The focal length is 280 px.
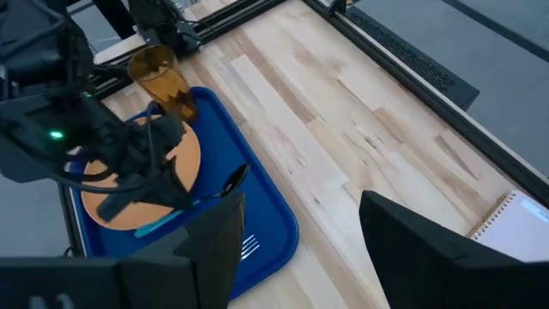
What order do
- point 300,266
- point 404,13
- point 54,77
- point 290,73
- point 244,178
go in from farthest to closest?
point 404,13 → point 290,73 → point 244,178 → point 300,266 → point 54,77

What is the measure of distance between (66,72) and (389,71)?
0.58 m

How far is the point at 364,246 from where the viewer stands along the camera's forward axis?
466 millimetres

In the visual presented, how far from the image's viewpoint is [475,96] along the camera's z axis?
0.89 metres

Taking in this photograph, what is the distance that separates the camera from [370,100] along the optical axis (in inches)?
23.39

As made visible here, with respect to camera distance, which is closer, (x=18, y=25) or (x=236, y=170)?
(x=18, y=25)

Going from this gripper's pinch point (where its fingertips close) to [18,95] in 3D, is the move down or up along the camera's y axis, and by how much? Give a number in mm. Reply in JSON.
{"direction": "up", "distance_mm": 78}

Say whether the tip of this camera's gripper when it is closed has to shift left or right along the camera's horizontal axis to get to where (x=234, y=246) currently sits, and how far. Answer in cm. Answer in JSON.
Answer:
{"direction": "left", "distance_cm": 2.4}

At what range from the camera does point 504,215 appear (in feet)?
1.46

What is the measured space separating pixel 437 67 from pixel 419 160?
614 millimetres

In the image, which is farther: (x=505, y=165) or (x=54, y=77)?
(x=505, y=165)

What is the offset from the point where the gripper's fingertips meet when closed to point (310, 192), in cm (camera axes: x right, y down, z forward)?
(5.3, 5.0, 41.3)

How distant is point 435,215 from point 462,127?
187 millimetres

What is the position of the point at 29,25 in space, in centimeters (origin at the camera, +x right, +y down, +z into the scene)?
(-26.3, -13.9, 29.1)

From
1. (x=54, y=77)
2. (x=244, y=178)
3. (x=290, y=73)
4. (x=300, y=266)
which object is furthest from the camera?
(x=290, y=73)

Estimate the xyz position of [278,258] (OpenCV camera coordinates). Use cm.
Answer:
(0.2, 17.5, 46.9)

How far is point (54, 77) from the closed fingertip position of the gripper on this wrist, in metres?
0.32

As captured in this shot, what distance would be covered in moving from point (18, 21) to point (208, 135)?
357mm

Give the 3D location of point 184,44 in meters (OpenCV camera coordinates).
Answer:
(-0.244, -0.296, 0.726)

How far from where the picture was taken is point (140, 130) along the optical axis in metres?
0.36

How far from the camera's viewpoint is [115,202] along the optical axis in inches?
12.27

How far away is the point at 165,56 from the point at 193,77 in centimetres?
15.9

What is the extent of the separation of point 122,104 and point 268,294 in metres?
0.58

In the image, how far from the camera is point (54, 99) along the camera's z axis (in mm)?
280

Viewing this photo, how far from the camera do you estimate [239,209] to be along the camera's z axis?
3.70 inches

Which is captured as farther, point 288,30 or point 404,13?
point 404,13

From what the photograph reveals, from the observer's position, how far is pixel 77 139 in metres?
0.30
